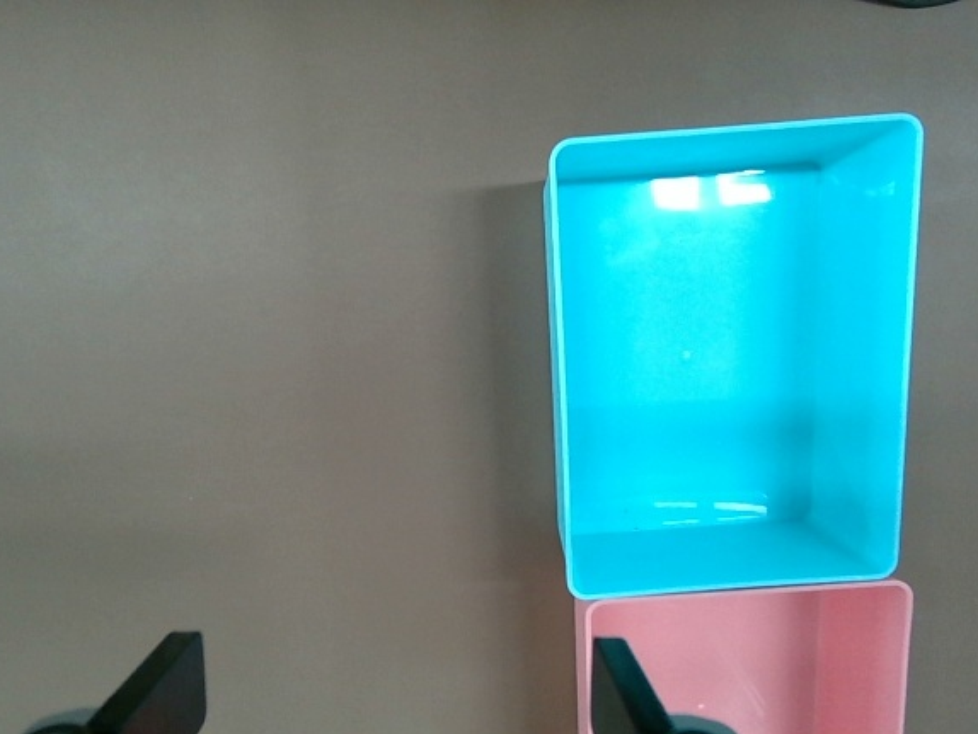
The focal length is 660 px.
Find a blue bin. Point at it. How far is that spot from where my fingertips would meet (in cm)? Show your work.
Where the fingertips would meet: at (403, 651), depth ≈ 16.4 cm
Blue bin: at (733, 264), depth ≈ 53.4 cm
Forward = object depth - fingertip depth = 53.4 - 16.4 = 37.0 cm
Right of the fingertips ≈ 24.4 cm
Down from the fingertips ≈ -17.9 cm
Total distance = √(forward² + right² + down²) = √(37.0² + 24.4² + (-17.9)²) = 47.8 cm
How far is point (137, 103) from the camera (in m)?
0.512
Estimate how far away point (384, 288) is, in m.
0.537
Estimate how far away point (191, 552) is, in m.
0.578
